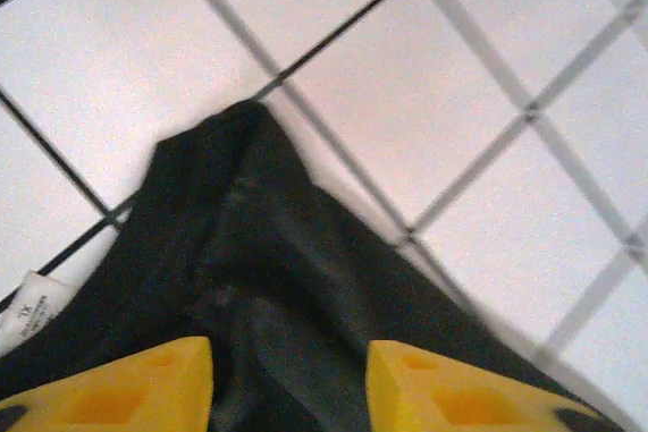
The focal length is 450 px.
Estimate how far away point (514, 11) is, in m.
0.245
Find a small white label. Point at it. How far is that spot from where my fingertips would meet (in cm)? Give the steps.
Where the fingertips would meet: pixel (289, 361), depth ≈ 9.4 cm
Small white label: pixel (41, 297), depth ≈ 18.5 cm
Forward = object depth - fingertip depth = 18.5 - 9.4 = 9.1 cm
Right of the fingertips ≈ -10.2 cm
Down from the fingertips ≈ 0.7 cm
Distance = sqrt(forward^2 + right^2 + down^2) = sqrt(9.1^2 + (-10.2)^2 + 0.7^2) = 13.7 cm
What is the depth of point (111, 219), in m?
0.193
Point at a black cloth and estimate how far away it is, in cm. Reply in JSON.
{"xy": [233, 252], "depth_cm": 18.9}
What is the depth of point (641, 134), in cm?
25.9
